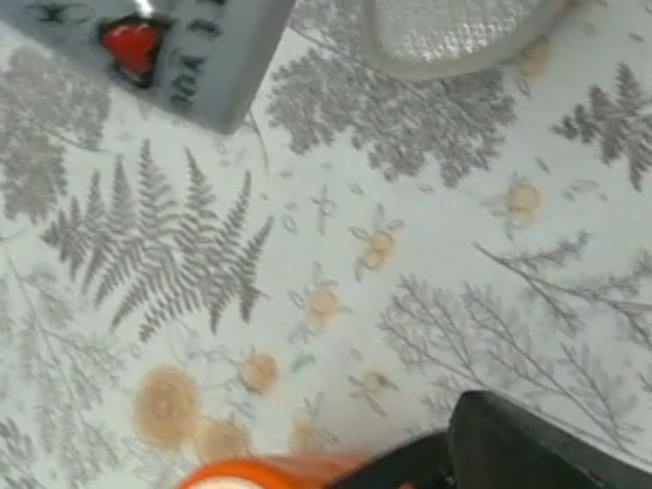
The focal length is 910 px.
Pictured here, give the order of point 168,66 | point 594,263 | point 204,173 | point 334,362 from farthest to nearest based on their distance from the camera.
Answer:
point 204,173 → point 334,362 → point 594,263 → point 168,66

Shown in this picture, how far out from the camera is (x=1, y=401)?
49.3 cm

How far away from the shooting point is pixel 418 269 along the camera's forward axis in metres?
0.375

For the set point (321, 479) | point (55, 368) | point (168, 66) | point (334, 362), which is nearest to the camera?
point (168, 66)

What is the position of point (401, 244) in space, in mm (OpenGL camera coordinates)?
(29, 0, -382)

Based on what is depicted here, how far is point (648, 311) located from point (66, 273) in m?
0.298

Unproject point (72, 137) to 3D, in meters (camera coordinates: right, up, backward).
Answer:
(-0.144, 0.060, -0.503)

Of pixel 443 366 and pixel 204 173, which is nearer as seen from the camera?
pixel 443 366

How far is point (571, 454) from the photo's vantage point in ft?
0.371

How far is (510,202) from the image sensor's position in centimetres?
36.2

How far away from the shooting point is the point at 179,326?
43.5cm

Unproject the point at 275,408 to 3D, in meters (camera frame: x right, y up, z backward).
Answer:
(-0.023, -0.072, -0.397)

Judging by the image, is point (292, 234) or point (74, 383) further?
point (74, 383)

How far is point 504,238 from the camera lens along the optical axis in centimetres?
36.0

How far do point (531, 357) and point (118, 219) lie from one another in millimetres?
231

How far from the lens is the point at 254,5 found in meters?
0.149

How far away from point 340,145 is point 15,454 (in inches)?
9.78

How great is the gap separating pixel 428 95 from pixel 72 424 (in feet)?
0.802

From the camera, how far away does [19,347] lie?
1.616ft

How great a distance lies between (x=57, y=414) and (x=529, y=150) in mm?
275

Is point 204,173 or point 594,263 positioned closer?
point 594,263

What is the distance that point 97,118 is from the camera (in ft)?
1.622

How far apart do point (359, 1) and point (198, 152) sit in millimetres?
105
